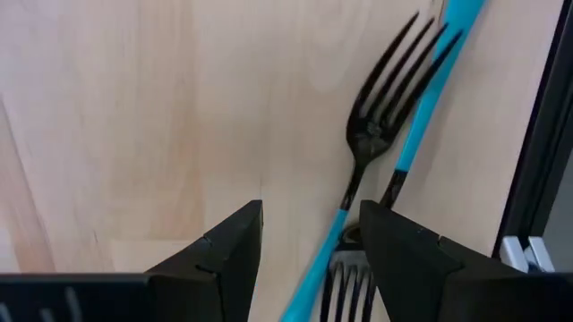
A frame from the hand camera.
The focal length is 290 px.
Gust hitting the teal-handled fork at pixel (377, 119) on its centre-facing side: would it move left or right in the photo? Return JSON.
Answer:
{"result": "right"}
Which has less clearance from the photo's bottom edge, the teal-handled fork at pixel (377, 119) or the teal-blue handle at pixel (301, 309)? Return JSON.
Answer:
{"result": "the teal-blue handle"}
